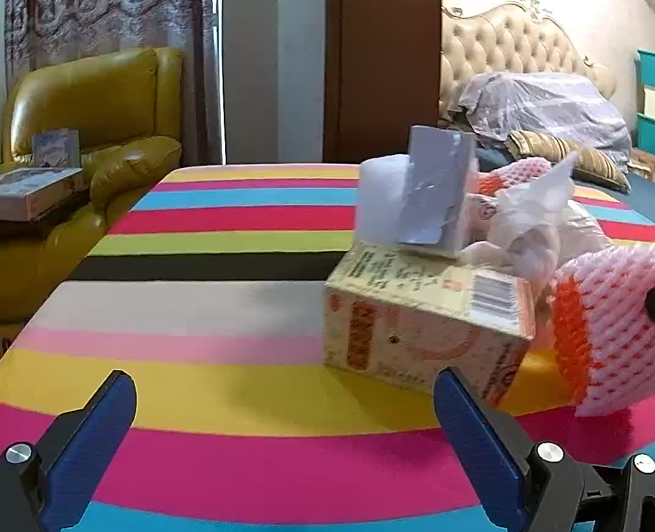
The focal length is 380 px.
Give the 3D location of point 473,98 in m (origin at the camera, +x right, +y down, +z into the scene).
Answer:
(0.724, -0.800, 1.606)

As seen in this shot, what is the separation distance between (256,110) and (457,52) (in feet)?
4.019

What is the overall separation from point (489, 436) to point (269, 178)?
17.68 inches

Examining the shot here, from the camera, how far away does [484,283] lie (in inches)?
6.87

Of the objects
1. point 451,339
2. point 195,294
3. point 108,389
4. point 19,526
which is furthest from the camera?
point 195,294

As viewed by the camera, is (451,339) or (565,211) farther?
(565,211)

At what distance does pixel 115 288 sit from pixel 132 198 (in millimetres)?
746

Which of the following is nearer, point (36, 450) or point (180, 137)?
point (36, 450)

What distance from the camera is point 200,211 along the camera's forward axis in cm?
37.5

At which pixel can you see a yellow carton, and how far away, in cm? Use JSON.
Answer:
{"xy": [419, 320], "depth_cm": 16.0}

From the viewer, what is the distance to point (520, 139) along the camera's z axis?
1.382 metres

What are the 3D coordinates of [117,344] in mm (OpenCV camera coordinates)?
(-121, 46, 192)

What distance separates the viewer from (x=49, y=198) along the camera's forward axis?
832mm

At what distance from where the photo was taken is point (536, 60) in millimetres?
1897

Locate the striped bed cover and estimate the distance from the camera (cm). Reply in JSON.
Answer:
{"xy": [223, 455], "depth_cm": 13.9}

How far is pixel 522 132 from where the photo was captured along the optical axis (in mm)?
1412

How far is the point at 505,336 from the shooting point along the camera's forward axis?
0.145 meters

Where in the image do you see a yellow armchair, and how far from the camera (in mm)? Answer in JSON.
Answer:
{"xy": [88, 136], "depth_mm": 1202}

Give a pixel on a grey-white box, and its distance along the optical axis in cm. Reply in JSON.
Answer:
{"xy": [438, 192], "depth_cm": 18.1}

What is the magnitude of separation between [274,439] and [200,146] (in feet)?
5.637

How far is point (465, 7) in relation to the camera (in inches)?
67.54
